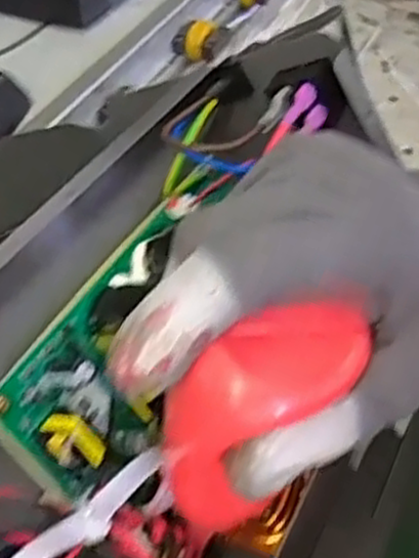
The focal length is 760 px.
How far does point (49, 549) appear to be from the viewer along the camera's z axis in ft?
0.748

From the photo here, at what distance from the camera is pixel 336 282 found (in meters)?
0.192

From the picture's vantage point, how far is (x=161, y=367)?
7.20 inches

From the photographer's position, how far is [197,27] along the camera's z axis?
84.5 cm

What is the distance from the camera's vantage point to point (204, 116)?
338 mm

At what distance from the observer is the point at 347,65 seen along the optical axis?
303mm

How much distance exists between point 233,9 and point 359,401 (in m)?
0.826

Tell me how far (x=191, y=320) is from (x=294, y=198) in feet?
0.140

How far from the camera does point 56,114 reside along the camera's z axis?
0.707 meters

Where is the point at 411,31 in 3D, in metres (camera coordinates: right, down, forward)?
(0.262, -0.324, 0.935)

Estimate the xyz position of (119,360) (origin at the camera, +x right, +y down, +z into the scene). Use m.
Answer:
(-0.021, 0.018, 0.189)

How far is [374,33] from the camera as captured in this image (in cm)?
94.4

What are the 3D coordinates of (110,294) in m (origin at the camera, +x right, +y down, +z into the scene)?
(-0.039, 0.005, 0.315)

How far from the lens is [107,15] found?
0.832 metres
